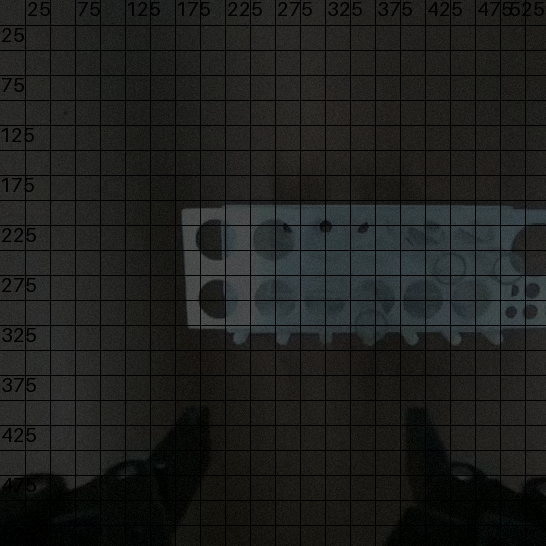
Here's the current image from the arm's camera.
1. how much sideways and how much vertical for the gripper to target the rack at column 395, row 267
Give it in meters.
Right by 0.041 m / up by 0.045 m.
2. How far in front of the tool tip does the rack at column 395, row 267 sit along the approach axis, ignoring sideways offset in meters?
Roughly 0.099 m.
